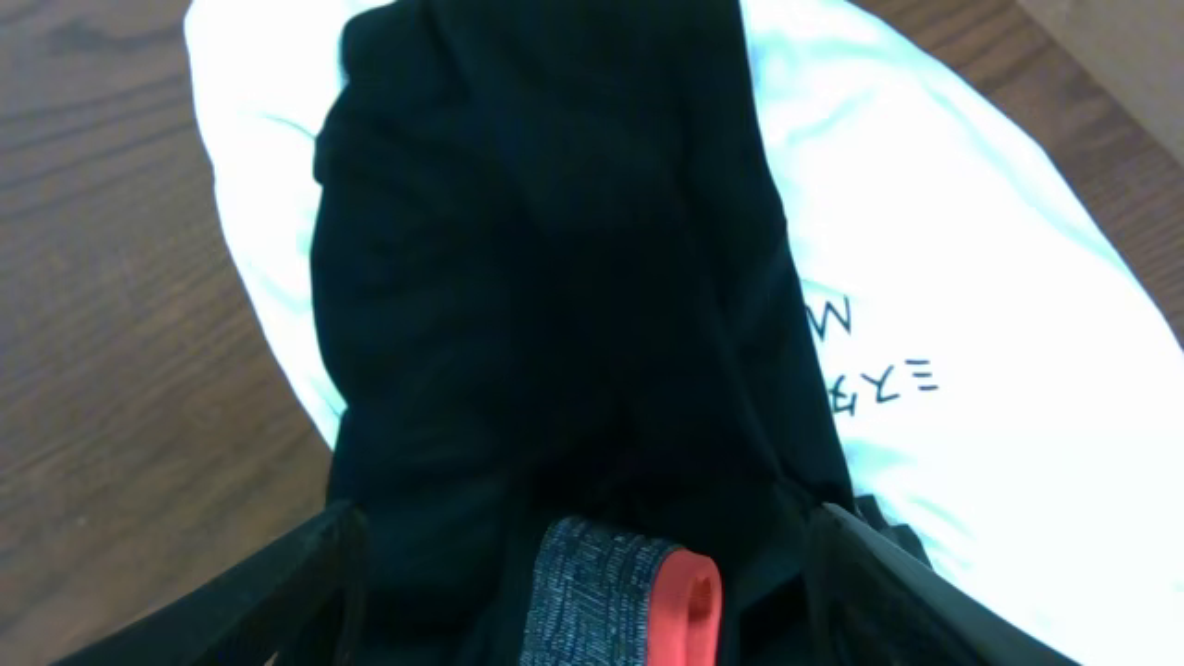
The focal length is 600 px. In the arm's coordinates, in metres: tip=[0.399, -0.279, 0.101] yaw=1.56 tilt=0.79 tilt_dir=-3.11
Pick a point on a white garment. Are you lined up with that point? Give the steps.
White garment: pixel (1001, 354)
Spot straight below the gripper: (595, 552)
Offset right in the picture ≈ 0.140 m
Offset up in the picture ≈ 0.067 m
Picture right, in the arm's axes = (cos(yaw), sin(yaw)) = (cos(1.56), sin(1.56)) = (0.011, 1.000)
Picture up, in the arm's axes = (-sin(yaw), cos(yaw)) = (-1.000, 0.011)
Move = offset right × picture right + offset up × picture up = 0.140 × (0.011, 1.000) + 0.067 × (-1.000, 0.011) = (-0.065, 0.141) m
Goal = tip + move = (0.399, -0.279) + (-0.065, 0.141) = (0.334, -0.138) m
Length of the move = √((-0.065)² + 0.141²) = 0.155 m
Lined up (within 0.02 m)? 0.155 ≥ 0.02, so no
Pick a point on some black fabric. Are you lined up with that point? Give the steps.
Black fabric: pixel (565, 333)
Spot straight below the gripper: (595, 552)
Offset right in the picture ≈ -0.012 m
Offset up in the picture ≈ 0.067 m
Picture right, in the arm's axes = (cos(yaw), sin(yaw)) = (cos(1.56), sin(1.56)) = (0.011, 1.000)
Picture up, in the arm's axes = (-sin(yaw), cos(yaw)) = (-1.000, 0.011)
Move = offset right × picture right + offset up × picture up = -0.012 × (0.011, 1.000) + 0.067 × (-1.000, 0.011) = (-0.067, -0.011) m
Goal = tip + move = (0.399, -0.279) + (-0.067, -0.011) = (0.332, -0.290) m
Length of the move = √((-0.067)² + (-0.011)²) = 0.068 m
Lined up (within 0.02 m)? 0.068 ≥ 0.02, so no
